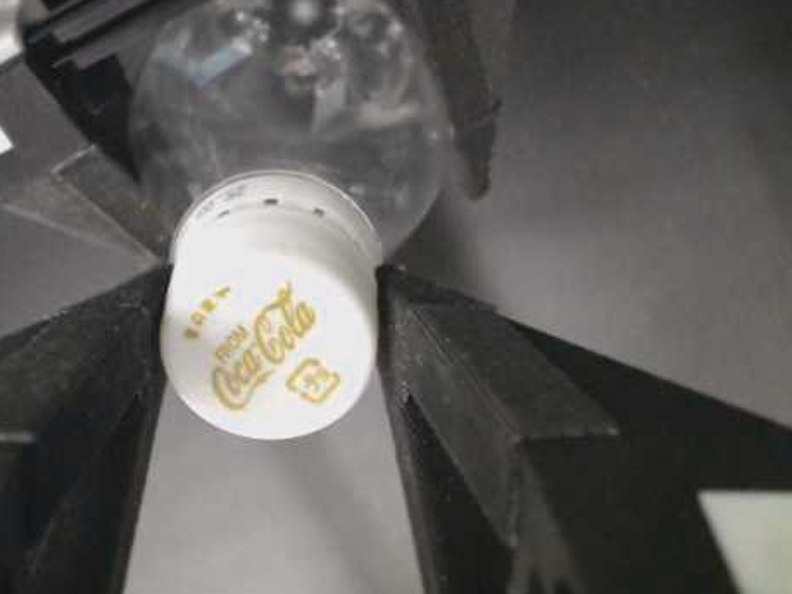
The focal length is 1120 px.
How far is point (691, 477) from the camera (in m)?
0.081
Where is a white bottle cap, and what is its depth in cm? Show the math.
Location: (268, 332)
Edges: (264, 438), (276, 172)
Span in pixels = sqrt((276 - 264)^2 + (438 - 172)^2) = 266 px
Real span: about 3.9 cm
Depth = focal length * real span / span in pixels = 1120 * 3.9 / 266 = 16.4 cm
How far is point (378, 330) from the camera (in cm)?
15.5
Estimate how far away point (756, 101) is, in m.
0.328
